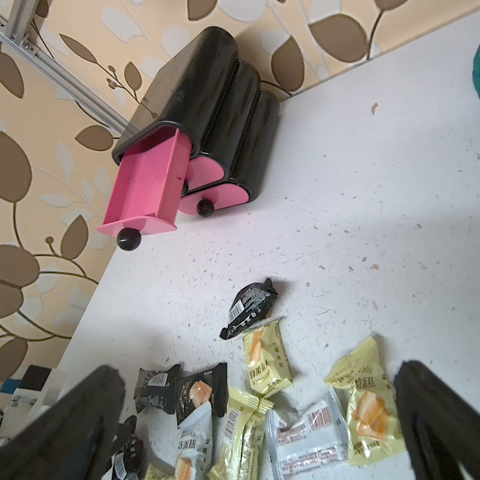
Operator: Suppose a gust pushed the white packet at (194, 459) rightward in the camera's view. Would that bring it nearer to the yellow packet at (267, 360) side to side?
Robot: yes
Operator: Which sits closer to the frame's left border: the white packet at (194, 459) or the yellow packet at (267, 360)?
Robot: the white packet
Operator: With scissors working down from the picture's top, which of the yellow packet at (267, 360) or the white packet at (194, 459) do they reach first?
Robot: the yellow packet
